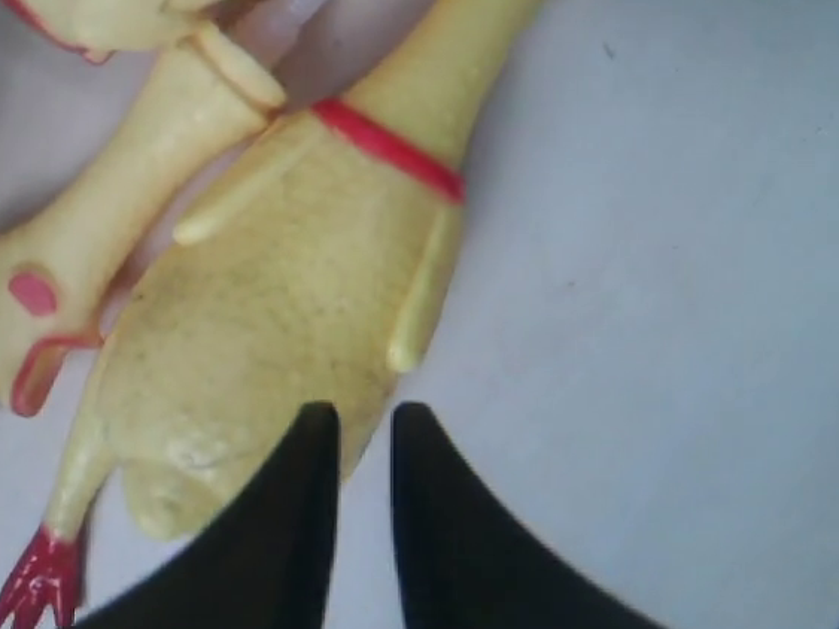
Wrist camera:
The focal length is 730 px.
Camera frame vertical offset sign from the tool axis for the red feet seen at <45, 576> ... Down.
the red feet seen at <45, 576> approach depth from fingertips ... 10.2cm.
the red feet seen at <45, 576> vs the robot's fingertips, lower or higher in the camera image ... Lower.
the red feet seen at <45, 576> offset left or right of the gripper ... Left: 11.1cm.
